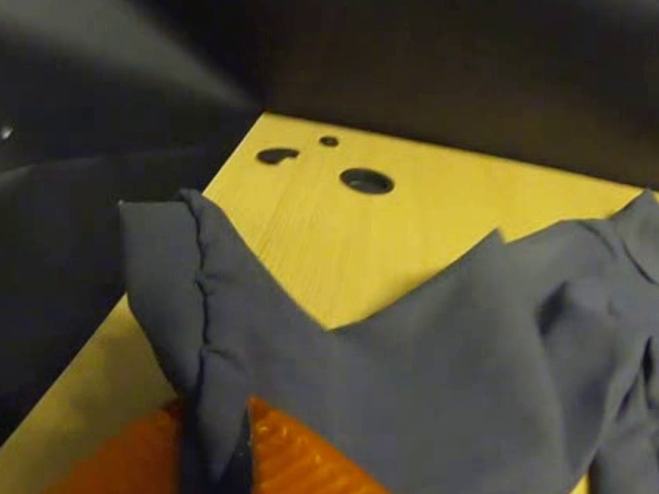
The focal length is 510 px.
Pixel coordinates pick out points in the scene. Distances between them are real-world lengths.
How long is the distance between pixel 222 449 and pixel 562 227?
39.0 cm

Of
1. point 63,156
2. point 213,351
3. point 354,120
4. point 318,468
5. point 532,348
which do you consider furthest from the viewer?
point 354,120

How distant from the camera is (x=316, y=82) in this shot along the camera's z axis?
0.537m

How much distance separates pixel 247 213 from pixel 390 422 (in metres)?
0.228

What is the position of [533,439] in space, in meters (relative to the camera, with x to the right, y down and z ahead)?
(0.114, 0.118, 0.238)

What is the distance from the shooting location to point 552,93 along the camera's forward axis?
0.499 metres

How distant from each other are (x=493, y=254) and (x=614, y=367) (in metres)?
0.127

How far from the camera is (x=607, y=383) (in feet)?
0.896

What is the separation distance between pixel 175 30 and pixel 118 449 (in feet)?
1.616

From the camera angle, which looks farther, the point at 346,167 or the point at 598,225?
the point at 346,167

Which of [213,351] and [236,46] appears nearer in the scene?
[213,351]

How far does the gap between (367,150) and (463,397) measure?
35.3cm

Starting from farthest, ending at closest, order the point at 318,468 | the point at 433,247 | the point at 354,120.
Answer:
the point at 354,120, the point at 433,247, the point at 318,468

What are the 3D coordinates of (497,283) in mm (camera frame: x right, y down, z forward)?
(113, 30, 324)

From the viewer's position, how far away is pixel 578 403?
27.1 centimetres

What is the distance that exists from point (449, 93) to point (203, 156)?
0.979 feet

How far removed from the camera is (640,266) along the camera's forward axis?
1.321 ft

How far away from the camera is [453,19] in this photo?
17.61 inches

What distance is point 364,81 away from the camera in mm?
528

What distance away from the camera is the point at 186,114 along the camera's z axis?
53.7 centimetres

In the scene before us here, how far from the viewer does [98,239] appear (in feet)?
1.832

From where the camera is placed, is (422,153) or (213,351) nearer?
(213,351)

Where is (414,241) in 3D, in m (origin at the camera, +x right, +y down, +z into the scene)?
(0.070, -0.004, 0.408)
